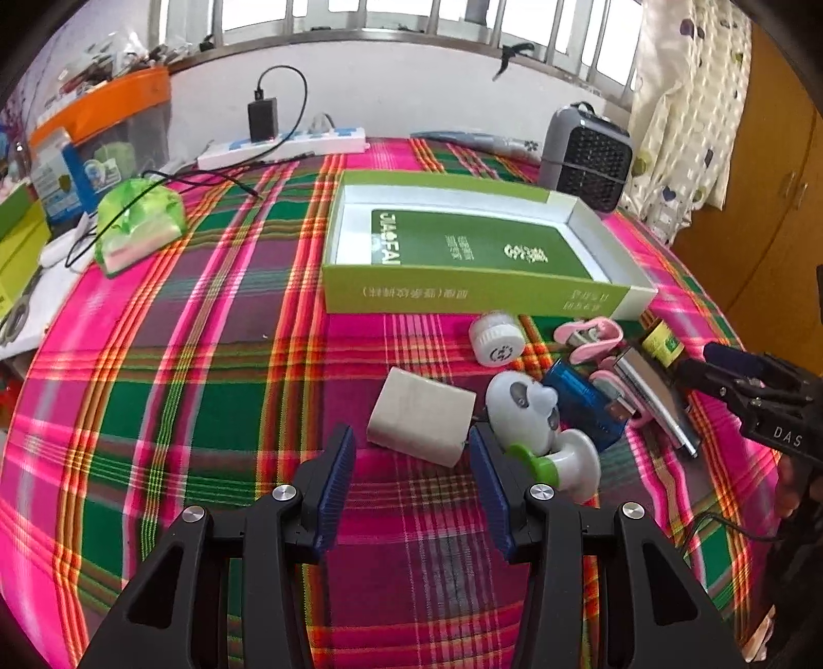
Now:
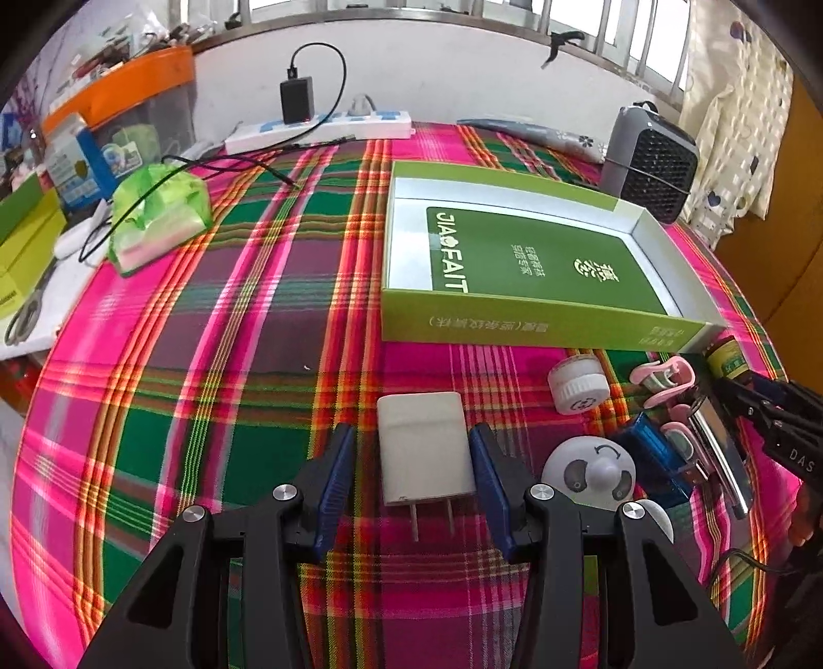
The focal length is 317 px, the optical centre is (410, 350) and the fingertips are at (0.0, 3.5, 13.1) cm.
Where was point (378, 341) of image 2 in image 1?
[323, 313]
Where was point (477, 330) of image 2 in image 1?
[404, 298]
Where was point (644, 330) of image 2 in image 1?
[566, 295]
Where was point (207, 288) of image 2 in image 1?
[183, 282]
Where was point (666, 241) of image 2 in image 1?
[599, 225]
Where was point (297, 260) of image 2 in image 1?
[259, 256]
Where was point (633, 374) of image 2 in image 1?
[557, 332]
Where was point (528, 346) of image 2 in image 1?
[454, 313]
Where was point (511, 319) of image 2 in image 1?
[433, 286]
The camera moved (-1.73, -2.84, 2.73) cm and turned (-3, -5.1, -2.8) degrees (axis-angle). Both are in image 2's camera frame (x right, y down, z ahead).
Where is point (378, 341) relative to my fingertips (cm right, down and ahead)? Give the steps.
In image 1: (323, 313)
Lens distortion: small
Without the rotation = (323, 313) rotated by (3, 5.1, 2.8) degrees = (354, 293)
Parallax in y = 293 - 341 = -48 px
Pixels from centre = 293 - 350 = -57 px
Depth = (focal length × move down - pixels from centre × move ahead) / parallax = (317 × (-2.84) - (-57) × 2.73) / (-48) = (-900.28 - (-155.61)) / (-48) = -744.67 / (-48) = 15.5 cm
Right of the camera = (x - centre x) × depth / focal length = (378 - 410) × 15.5 / 317 = -1.6 cm
Down from the camera = (y - centre y) × depth / focal length = (341 - 350) × 15.5 / 317 = -0.4 cm
Offset = (right, down, depth) - fingertips = (-1.6, -0.4, 15.5) - (0.0, 3.5, 13.1) = (-1.6, -3.9, 2.4) cm
If I closed now, would that point be between the fingertips? no
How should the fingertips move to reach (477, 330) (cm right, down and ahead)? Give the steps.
In image 1: (404, 298)
Lens distortion: small
Without the rotation = (404, 298) rotated by (3, 5.1, 2.8) degrees = (435, 281)
Parallax in y = 281 - 330 = -49 px
Pixels from centre = 281 - 350 = -69 px
Depth = (focal length × move down - pixels from centre × move ahead) / parallax = (317 × (-2.84) - (-69) × 2.73) / (-49) = (-900.28 - (-188.37)) / (-49) = -711.91 / (-49) = 14.5 cm
Right of the camera = (x - centre x) × depth / focal length = (477 - 410) × 14.5 / 317 = 3.1 cm
Down from the camera = (y - centre y) × depth / focal length = (330 - 350) × 14.5 / 317 = -0.9 cm
Offset = (right, down, depth) - fingertips = (3.1, -0.9, 14.5) - (0.0, 3.5, 13.1) = (3.1, -4.4, 1.4) cm
If I closed now, would that point be between the fingertips? no
